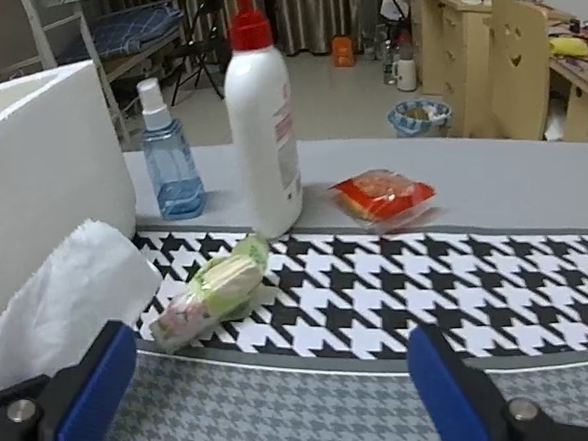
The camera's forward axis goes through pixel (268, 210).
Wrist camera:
Query: What would the coordinates of the green-and-pink soft packet be in the camera's reference frame (x forward, y right, z down), in mm?
Result: (246, -32, 41)
Query: Compute the position of the tissue relative to the camera in mm. Axis convention: x forward, y right, z down.
Result: (167, -91, 36)
